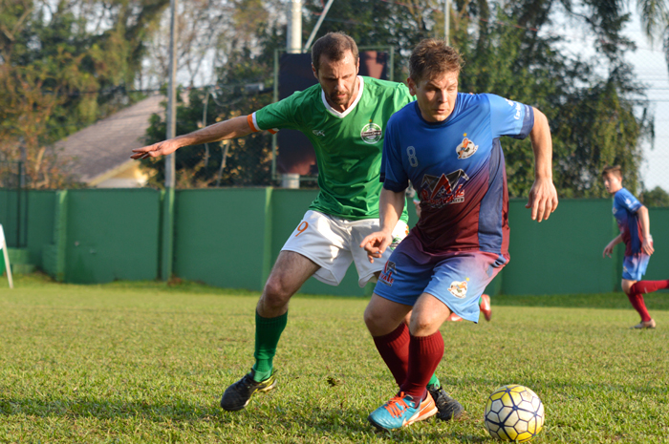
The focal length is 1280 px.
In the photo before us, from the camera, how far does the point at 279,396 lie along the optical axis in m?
7.70

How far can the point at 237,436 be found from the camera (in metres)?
6.13

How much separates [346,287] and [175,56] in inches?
345

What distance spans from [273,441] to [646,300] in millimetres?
21291

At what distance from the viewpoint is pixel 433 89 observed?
6.24 metres

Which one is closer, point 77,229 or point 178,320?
point 178,320

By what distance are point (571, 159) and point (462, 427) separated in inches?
950

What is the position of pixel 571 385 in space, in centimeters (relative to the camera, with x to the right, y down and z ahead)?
(159, 109, 857)

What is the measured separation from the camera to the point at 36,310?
18.1 meters

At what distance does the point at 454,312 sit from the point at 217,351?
546 cm

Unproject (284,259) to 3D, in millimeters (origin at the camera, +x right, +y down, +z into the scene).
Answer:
(-303, 225, 7715)

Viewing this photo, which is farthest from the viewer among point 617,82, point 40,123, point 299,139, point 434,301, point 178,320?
point 40,123

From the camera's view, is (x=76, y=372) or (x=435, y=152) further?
(x=76, y=372)

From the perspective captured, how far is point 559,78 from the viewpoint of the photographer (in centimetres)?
3531

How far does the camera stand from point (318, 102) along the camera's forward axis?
7941 millimetres

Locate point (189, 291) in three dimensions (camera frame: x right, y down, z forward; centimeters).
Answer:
(-334, 161, 2948)

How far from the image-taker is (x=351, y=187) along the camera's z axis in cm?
810

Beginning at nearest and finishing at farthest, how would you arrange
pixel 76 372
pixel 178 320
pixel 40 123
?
1. pixel 76 372
2. pixel 178 320
3. pixel 40 123

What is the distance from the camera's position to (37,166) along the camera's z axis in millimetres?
42469

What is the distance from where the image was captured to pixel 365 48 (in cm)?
2853

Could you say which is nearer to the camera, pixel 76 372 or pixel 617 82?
pixel 76 372

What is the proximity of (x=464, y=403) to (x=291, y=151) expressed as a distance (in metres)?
20.2

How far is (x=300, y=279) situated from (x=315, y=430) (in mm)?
1469
